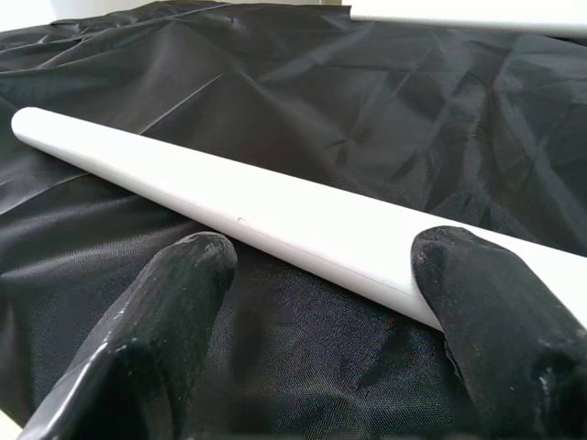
Quick one: depth of the leg at (275, 206)?
13.0 centimeters
Quick one: depth of the spot at pixel (397, 382)?
10.2 centimeters
Quick one: depth of the spot at pixel (513, 240)?
10.3 centimeters
Quick one: depth of the spot at pixel (92, 137)?
18.8 centimeters
Quick one: depth of the spot at pixel (404, 236)?
11.0 centimeters
Quick one: depth of the spot at pixel (543, 290)?
6.5 centimeters
How far off is the leg at (275, 206) from the spot at pixel (404, 236)?
4.5 centimeters
